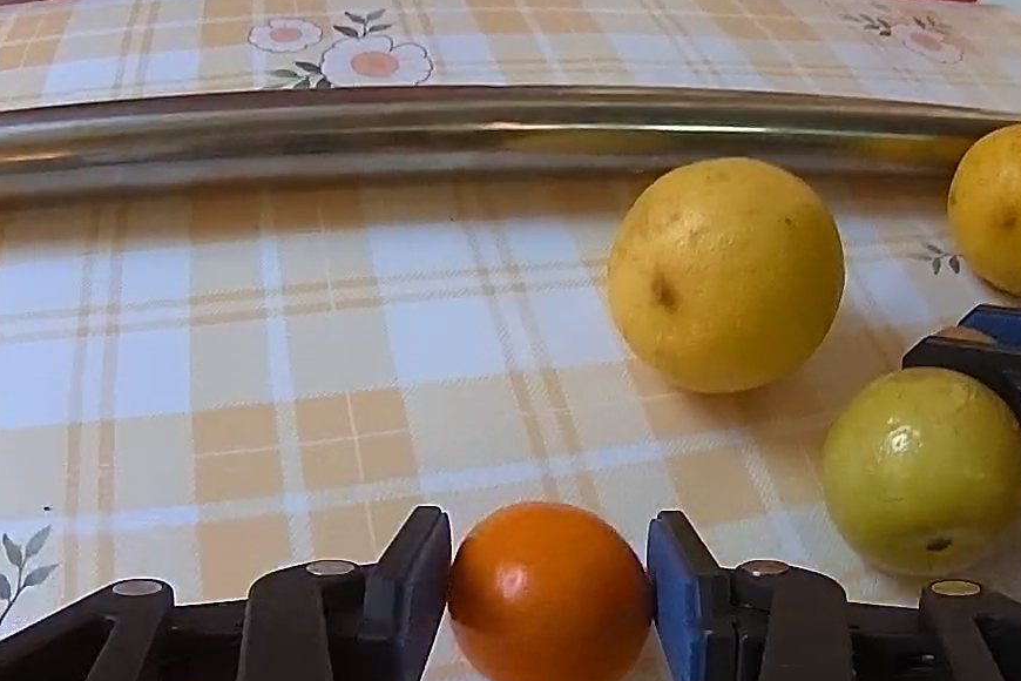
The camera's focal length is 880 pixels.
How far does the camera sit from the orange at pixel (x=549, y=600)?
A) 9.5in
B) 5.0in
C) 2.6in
B
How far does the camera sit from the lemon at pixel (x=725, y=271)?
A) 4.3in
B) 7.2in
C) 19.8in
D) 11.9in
B
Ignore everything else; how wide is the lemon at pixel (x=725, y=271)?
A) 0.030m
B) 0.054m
B
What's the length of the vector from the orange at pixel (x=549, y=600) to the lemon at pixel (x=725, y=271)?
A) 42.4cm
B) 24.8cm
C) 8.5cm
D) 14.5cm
C
